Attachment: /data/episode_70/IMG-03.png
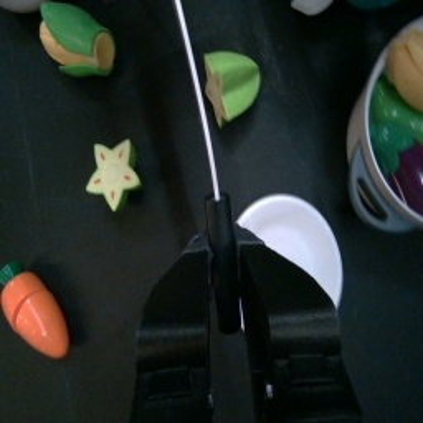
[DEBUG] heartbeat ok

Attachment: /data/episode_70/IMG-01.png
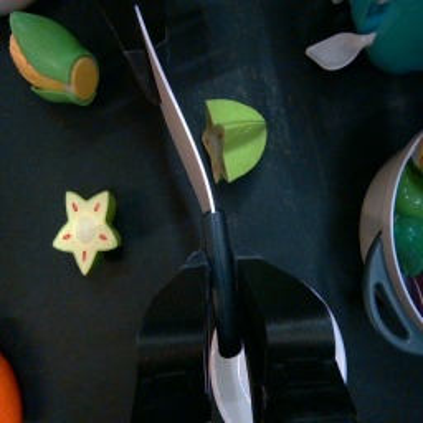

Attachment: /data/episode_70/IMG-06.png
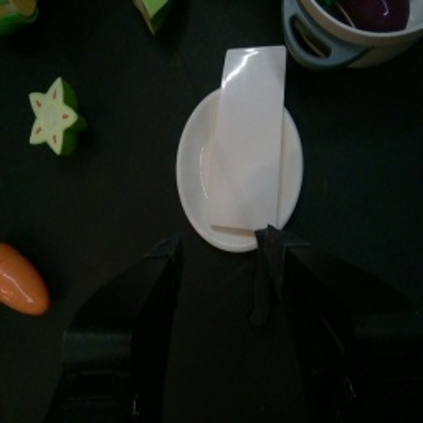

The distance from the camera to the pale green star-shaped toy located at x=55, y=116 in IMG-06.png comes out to 206 millimetres.
